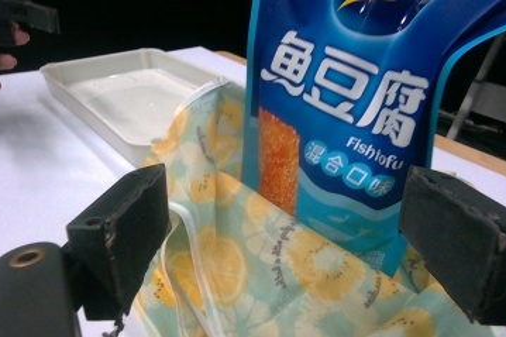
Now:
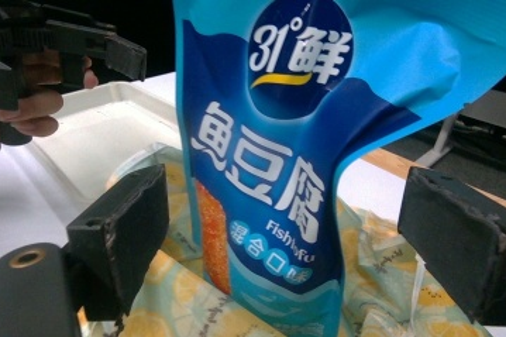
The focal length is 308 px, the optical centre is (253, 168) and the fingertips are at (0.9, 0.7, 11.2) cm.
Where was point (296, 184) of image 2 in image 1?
[383, 97]
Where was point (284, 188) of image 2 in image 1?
[367, 105]
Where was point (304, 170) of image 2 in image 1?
[396, 81]
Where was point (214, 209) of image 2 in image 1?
[285, 136]
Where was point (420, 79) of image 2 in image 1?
out of view
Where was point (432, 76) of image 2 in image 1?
out of view
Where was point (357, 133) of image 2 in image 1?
[467, 28]
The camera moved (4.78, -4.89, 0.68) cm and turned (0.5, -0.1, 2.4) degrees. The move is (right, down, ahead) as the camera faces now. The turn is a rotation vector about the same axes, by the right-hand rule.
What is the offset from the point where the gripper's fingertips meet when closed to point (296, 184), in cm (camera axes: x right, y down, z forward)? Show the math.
Match in image 1: (383, 97)
Lens distortion: small
With the camera's turn undone = (383, 97) rotated by (-0.5, 0.1, -2.4) degrees = (380, 94)
Parallax in y = 94 - 184 = -90 px
Pixels from centre = 94 - 168 = -74 px
Depth = (focal length · move down - pixels from centre · move ahead) / parallax = (308 · (-4.89) - (-74) · 0.68) / (-90) = (-1506.12 - (-50.32)) / (-90) = -1455.8 / (-90) = 16.2 cm
Right of the camera = (x - centre x) · depth / focal length = (296 - 253) · 16.2 / 308 = 2.3 cm
Down from the camera = (y - centre y) · depth / focal length = (184 - 168) · 16.2 / 308 = 0.8 cm
Offset = (right, down, depth) - fingertips = (2.3, 0.8, 16.2) - (0.9, 0.7, 11.2) = (1.4, 0.1, 5.0) cm
Between the fingers? no
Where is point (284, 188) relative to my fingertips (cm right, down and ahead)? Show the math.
Match in image 1: (367, 105)
Lens distortion: small
With the camera's turn undone = (367, 105) rotated by (-0.5, 0.1, -2.4) degrees = (365, 103)
Parallax in y = 103 - 188 = -85 px
Pixels from centre = 103 - 168 = -65 px
Depth = (focal length · move down - pixels from centre · move ahead) / parallax = (308 · (-4.89) - (-65) · 0.68) / (-85) = (-1506.12 - (-44.2)) / (-85) = -1461.92 / (-85) = 17.2 cm
Right of the camera = (x - centre x) · depth / focal length = (284 - 253) · 17.2 / 308 = 1.7 cm
Down from the camera = (y - centre y) · depth / focal length = (188 - 168) · 17.2 / 308 = 1.1 cm
Offset = (right, down, depth) - fingertips = (1.7, 1.1, 17.2) - (0.9, 0.7, 11.2) = (0.8, 0.4, 6.0) cm
Between the fingers? no
